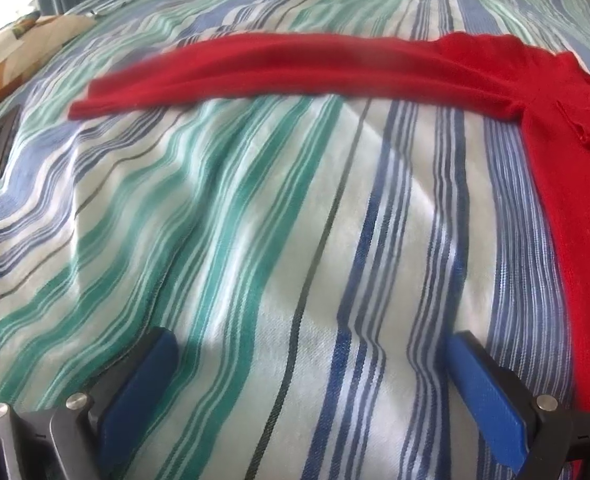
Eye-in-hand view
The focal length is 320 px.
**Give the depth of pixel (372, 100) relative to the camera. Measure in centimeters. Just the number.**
17.6

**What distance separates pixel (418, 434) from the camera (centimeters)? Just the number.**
7.6

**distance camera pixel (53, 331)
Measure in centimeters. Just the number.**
8.7

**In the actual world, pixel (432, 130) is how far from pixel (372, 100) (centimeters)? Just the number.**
4.0

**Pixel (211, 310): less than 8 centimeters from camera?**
No.

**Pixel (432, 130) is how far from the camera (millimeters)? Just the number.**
161

